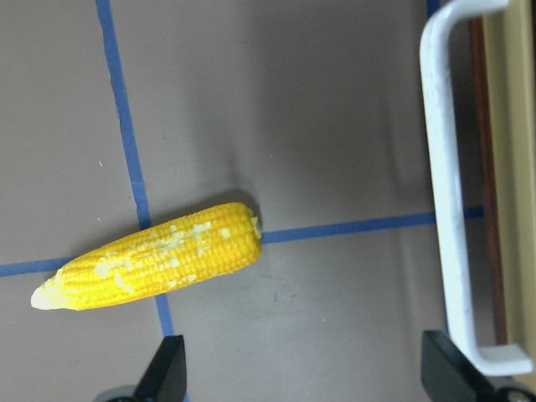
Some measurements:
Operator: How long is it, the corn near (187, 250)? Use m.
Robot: 0.180
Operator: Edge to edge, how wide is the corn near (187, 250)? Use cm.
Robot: 4.7
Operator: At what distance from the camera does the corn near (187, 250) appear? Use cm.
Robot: 26.7
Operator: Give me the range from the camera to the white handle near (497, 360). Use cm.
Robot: 18.9
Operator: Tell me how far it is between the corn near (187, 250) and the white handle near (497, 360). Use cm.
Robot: 19.1
